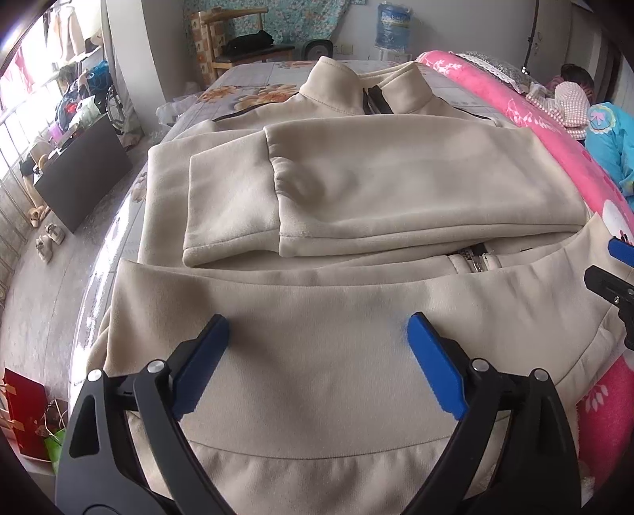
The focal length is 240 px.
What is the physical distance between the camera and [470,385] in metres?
0.06

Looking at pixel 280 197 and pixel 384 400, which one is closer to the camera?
pixel 384 400

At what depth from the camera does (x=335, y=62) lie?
223 mm

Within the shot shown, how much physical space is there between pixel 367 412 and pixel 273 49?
1479 mm

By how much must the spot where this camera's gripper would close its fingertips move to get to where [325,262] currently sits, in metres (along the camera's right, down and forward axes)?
(0.004, -0.029, 0.003)

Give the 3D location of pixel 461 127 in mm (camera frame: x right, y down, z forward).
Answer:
(162, -142, 215)

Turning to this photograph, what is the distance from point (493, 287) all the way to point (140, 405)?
17.2cm

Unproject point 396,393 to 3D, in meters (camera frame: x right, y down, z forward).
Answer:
(0.036, 0.066, 0.096)

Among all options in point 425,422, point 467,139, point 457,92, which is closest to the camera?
point 425,422

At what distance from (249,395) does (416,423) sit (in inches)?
3.14

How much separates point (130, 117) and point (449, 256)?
1.94 metres

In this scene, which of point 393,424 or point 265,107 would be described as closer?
point 393,424

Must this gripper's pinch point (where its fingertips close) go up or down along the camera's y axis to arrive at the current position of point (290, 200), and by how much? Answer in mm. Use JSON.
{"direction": "up", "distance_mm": 65}

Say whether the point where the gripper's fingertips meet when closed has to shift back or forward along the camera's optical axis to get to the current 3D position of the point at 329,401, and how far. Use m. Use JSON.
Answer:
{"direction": "back", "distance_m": 0.035}

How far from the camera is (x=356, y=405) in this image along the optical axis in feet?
0.31

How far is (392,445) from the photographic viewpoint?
3.27 inches

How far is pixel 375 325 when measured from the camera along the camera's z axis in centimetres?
11.3

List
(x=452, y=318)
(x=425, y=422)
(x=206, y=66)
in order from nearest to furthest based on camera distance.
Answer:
(x=425, y=422) < (x=452, y=318) < (x=206, y=66)

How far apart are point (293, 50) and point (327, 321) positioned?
57.84 inches

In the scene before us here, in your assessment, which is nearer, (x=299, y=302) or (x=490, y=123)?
(x=299, y=302)

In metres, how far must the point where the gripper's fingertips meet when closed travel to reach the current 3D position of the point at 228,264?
0.06

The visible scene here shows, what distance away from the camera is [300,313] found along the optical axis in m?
0.11

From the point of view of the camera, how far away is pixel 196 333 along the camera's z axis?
0.11 metres

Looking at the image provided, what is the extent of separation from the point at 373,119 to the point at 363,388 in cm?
21.8

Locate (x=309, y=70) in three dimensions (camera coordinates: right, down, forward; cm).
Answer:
(-1.9, -38.8, 41.3)

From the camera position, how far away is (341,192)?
168 millimetres

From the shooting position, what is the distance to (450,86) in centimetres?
37.4
